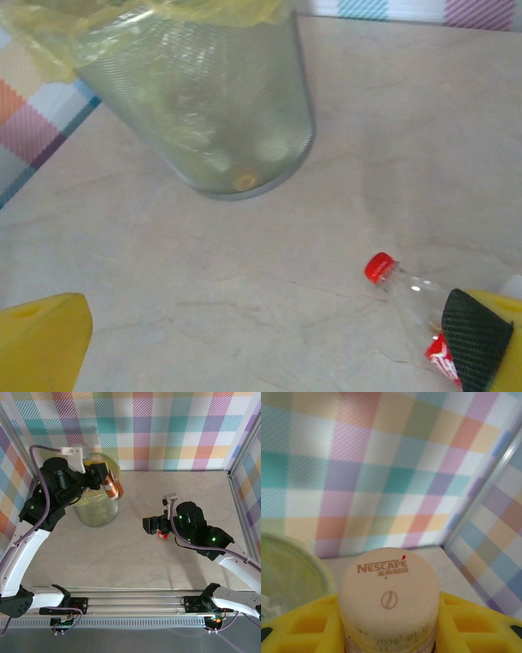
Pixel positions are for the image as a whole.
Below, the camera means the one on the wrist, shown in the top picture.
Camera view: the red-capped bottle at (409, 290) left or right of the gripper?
right

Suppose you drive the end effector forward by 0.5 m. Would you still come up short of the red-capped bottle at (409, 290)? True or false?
false

